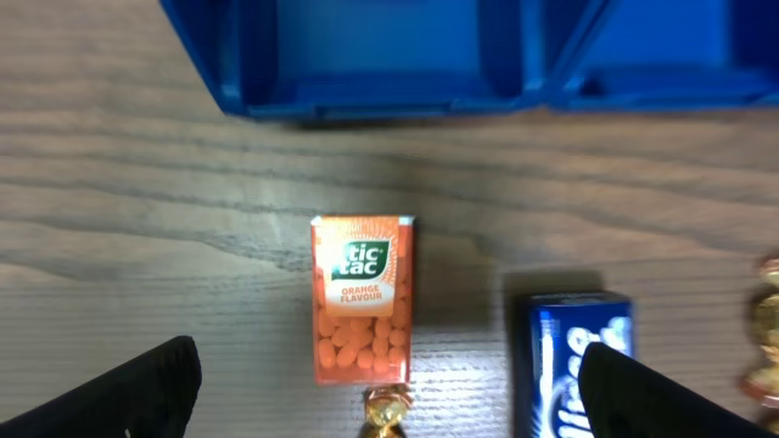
After a 1.9cm push forward along its pointing axis, is the end effector still shy of the gold candy?
A) No
B) Yes
B)
Gripper vs the gold candy in the camera picture: move up or move down to point straight at it?
A) up
B) down
B)
